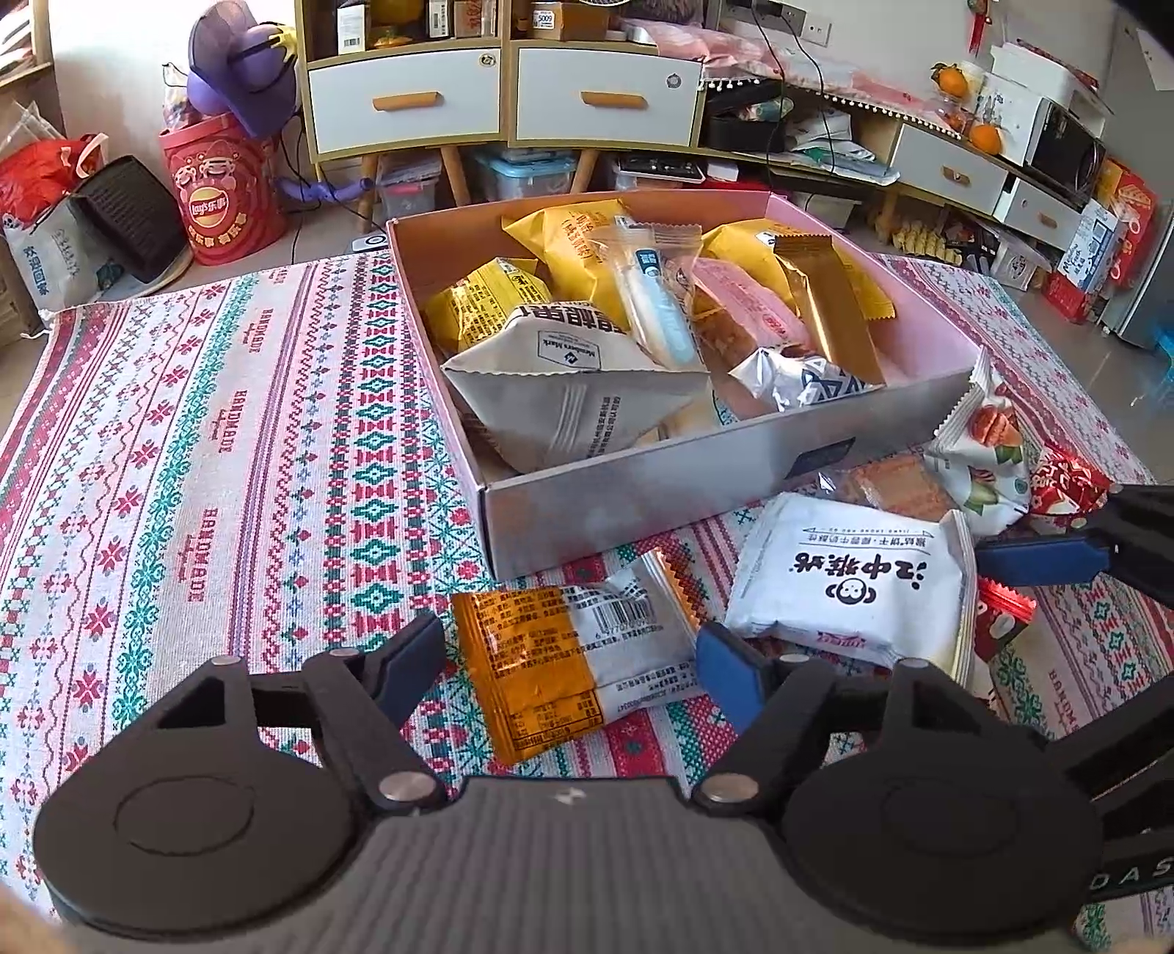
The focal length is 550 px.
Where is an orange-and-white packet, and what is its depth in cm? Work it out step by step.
Position in the image: (560, 660)
Endpoints: (563, 586), (607, 722)
Size in the image = √((607 − 563)² + (722 − 586)²) = 143 px
Physical size ≈ 4.1 cm
Distance = focal length × physical size ÷ size in the image = 550 × 4.1 ÷ 143 = 15.8 cm
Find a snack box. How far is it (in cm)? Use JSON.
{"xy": [560, 514], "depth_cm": 15.5}
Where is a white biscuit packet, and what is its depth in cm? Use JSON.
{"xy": [850, 581], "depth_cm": 14.1}
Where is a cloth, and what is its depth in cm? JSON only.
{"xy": [226, 468], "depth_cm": 19.1}
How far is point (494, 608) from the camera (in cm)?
14.7
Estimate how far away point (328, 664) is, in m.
0.093
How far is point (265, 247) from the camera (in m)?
0.981
